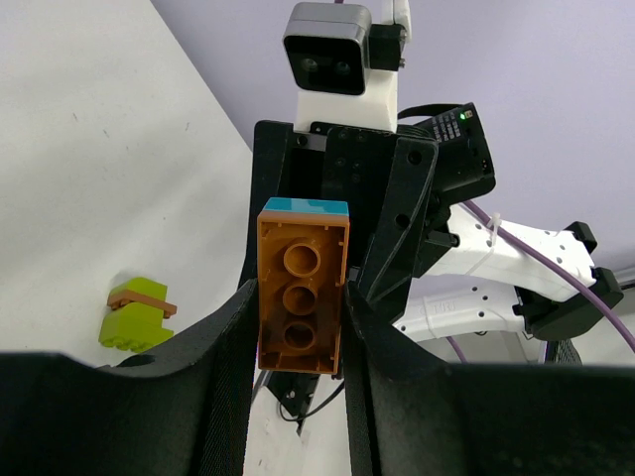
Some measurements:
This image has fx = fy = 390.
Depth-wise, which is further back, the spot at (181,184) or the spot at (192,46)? The spot at (192,46).
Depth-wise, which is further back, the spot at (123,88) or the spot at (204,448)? The spot at (123,88).
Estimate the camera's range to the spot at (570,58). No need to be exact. 567 millimeters.
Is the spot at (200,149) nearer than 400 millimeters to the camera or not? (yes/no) No.
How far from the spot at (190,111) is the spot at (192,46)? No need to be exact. 144 millimeters.
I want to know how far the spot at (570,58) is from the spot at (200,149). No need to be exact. 573 millimeters.
